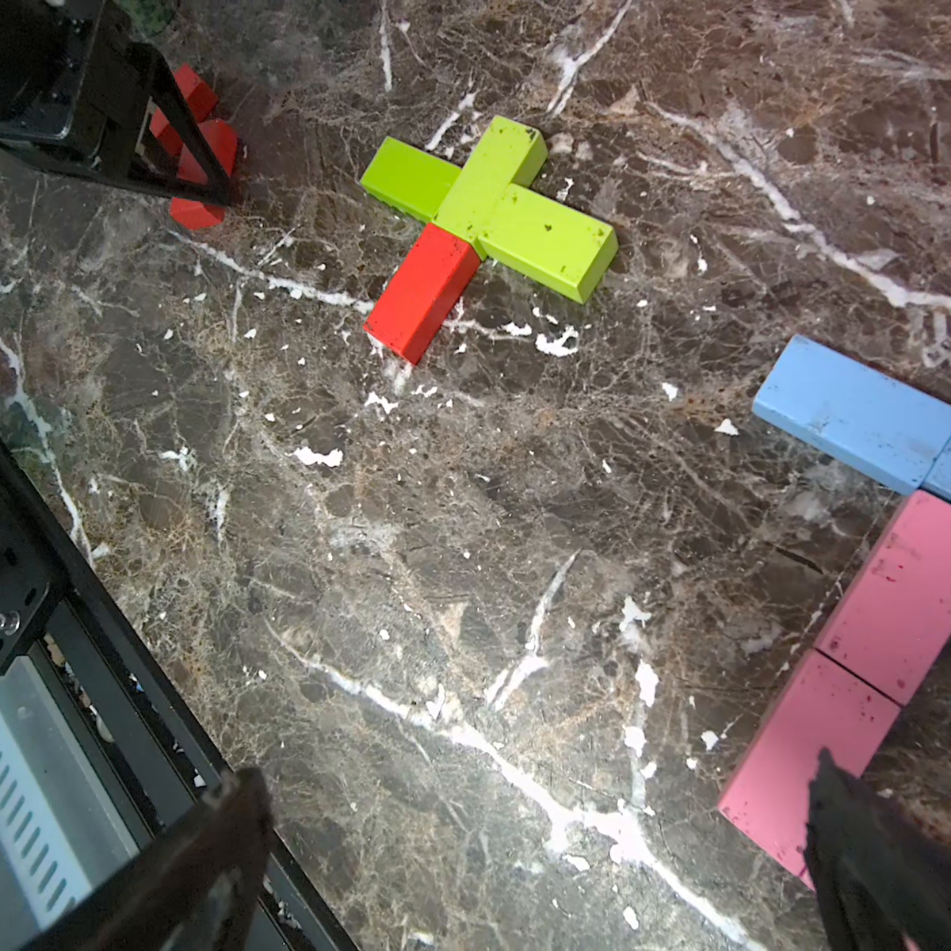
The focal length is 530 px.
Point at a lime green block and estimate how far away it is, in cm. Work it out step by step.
Pixel: (559, 246)
Edges: (531, 276), (566, 206)
Size in the image = sqrt((566 - 531)**2 + (276 - 206)**2) = 78 px
Actual size ~ 3.4 cm
Depth = focal length * actual size / size in the image = 530 * 3.4 / 78 = 23.1 cm
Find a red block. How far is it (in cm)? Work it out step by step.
Pixel: (438, 269)
Edges: (388, 346), (457, 237)
Size in the image = sqrt((457 - 388)**2 + (346 - 237)**2) = 129 px
Actual size ~ 6.0 cm
Depth = focal length * actual size / size in the image = 530 * 6.0 / 129 = 24.7 cm
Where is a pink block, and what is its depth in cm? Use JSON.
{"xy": [914, 589], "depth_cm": 17.3}
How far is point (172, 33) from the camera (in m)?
0.40
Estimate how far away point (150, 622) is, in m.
0.30
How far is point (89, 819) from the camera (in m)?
0.28
